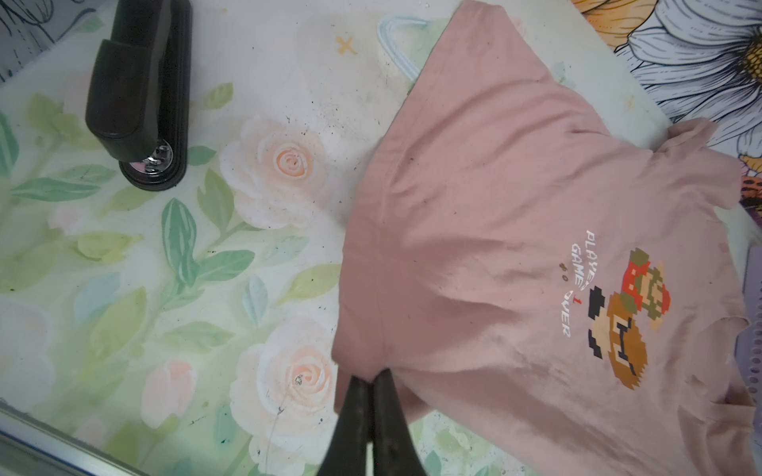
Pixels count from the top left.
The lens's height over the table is 0.246 m.
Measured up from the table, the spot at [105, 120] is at 0.061 m.
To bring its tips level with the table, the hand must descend 0.150 m.
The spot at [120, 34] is 0.050 m above the table.
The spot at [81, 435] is 0.000 m above the table.
